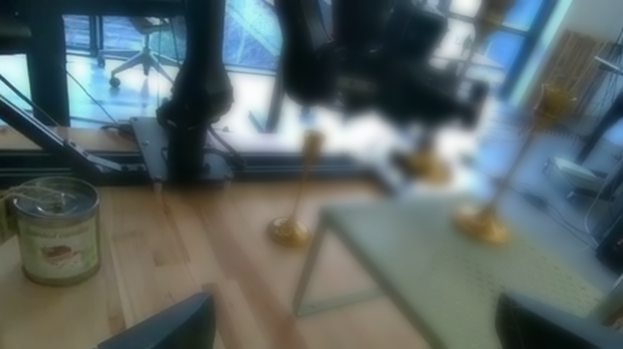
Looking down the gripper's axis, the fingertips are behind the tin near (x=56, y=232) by 28.9 centimetres.
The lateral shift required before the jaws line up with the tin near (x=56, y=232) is 27.4 centimetres to the left.
